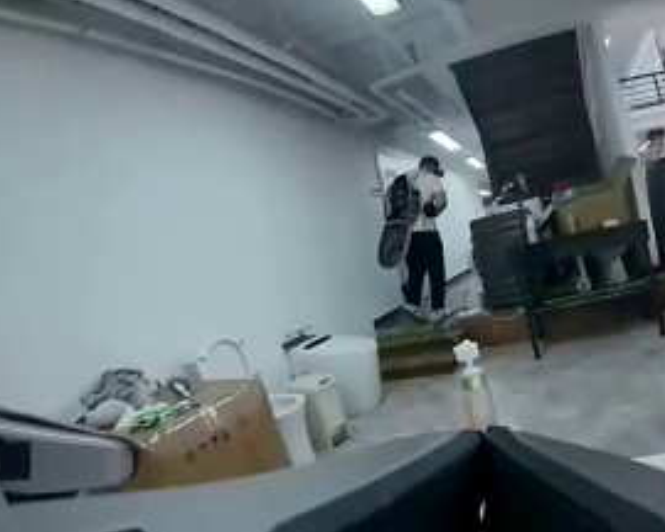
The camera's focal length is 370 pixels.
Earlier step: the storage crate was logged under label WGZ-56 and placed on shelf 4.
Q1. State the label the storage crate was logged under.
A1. The storage crate was logged under label WGZ-56.

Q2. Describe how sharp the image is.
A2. Somewhat blurry and low resolution.

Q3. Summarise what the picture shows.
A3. A person with a backpack stands near a white wall in a cluttered indoor space with a cardboard box, white containers, a bottle and a dark table, seen past dark gripper parts at the bottom.

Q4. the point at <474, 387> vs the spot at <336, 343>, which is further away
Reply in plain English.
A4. Comparing how far the point at <474, 387> and the spot at <336, 343> are from the camera, the farther is the spot at <336, 343>.

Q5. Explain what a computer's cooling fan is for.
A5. It moves air through the computer to carry heat away from its components.

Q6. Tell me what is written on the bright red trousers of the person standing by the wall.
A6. The person's trousers are black rather than bright red, and no writing can be made out on them.

